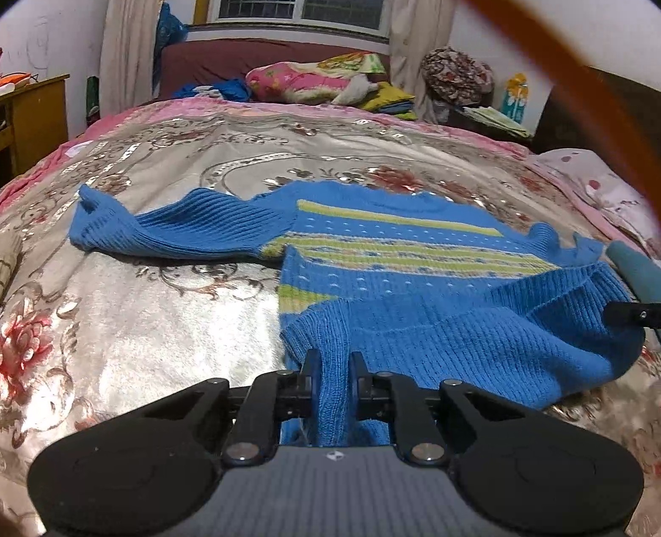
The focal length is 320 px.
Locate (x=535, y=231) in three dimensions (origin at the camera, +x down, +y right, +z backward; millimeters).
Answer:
(-58, 299, -390)

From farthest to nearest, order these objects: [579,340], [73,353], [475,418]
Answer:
1. [579,340]
2. [73,353]
3. [475,418]

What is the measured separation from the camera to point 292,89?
4.939 ft

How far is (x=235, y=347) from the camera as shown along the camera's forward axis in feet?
0.646

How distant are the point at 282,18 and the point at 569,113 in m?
1.961

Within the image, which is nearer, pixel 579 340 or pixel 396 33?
pixel 579 340

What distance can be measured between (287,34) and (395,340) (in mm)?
2320

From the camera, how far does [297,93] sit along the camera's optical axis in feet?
4.946

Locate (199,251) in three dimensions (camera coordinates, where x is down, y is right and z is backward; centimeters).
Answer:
(-1.5, -10.7, -24.3)

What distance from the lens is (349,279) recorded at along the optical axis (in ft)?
0.835

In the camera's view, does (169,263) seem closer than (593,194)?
Yes

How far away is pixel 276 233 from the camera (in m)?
0.289

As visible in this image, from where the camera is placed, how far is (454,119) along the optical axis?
5.712 feet

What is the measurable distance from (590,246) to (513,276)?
12.18 inches

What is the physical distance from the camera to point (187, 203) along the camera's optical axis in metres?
0.273

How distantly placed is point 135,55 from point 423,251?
2256 mm

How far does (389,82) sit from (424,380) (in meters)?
2.174

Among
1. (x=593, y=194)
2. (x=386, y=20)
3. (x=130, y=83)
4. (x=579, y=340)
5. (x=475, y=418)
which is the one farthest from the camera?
(x=386, y=20)

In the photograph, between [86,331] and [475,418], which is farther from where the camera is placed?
[86,331]

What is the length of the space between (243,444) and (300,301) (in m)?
0.161

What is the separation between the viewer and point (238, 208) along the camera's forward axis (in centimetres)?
28.7

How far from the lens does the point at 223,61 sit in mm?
1681

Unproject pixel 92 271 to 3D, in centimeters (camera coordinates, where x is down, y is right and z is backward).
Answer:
(0.0, -21.7, -22.9)
